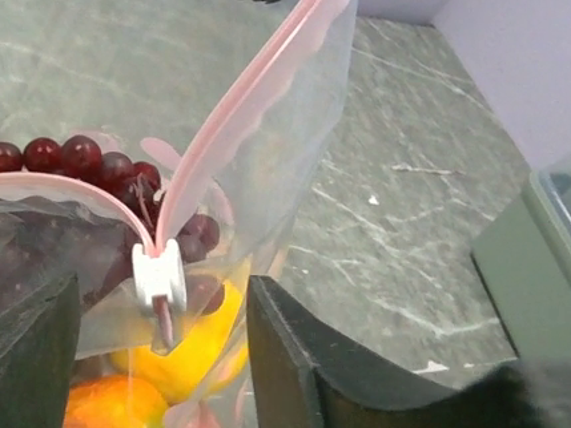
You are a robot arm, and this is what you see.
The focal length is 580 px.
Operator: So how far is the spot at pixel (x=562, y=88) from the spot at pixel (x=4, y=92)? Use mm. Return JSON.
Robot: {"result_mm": 646}
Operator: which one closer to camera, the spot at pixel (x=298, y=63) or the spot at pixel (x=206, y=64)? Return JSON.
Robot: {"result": "spot at pixel (x=298, y=63)"}
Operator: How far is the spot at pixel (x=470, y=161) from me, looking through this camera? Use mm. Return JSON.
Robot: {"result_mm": 738}
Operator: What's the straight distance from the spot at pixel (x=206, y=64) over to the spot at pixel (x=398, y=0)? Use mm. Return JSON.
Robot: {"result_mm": 381}
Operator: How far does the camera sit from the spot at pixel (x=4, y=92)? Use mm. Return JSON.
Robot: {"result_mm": 490}
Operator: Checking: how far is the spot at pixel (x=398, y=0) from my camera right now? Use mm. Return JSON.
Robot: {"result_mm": 886}
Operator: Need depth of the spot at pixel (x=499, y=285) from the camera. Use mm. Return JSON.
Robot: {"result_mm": 592}
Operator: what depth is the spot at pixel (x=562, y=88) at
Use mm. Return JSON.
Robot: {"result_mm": 764}
